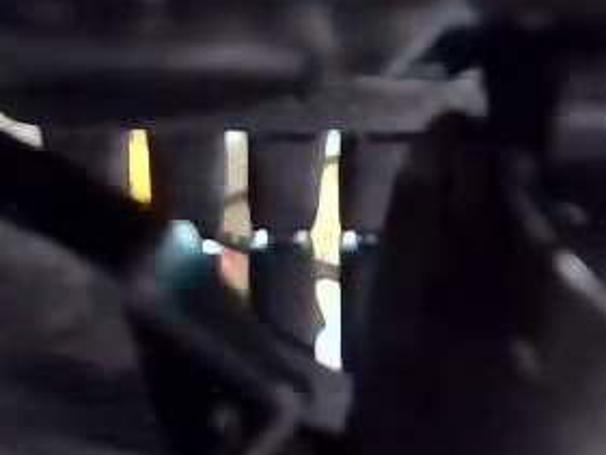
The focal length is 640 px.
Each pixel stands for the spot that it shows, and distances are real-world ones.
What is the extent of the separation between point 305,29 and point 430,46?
1.1 centimetres

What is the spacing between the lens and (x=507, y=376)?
5.0 cm

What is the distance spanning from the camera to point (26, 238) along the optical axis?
0.217 ft

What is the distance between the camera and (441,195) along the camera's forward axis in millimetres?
56

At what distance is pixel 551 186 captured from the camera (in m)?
0.051

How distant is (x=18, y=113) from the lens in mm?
70

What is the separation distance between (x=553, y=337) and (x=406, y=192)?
0.064 ft

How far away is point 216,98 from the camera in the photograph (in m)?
0.065

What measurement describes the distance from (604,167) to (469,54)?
0.014 metres

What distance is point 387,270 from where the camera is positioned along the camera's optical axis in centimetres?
6.3

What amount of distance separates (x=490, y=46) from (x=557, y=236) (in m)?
0.018

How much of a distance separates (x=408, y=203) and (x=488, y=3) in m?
0.018

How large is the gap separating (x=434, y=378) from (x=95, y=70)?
4.1cm

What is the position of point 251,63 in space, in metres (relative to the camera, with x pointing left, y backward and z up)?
(0.004, -0.056, 0.014)

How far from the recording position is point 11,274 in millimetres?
67

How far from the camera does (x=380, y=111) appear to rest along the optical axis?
70 mm

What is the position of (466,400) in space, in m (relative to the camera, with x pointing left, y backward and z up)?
(-0.014, -0.054, -0.014)

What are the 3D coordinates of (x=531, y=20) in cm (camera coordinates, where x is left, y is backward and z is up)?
(-1.8, -5.4, 1.6)
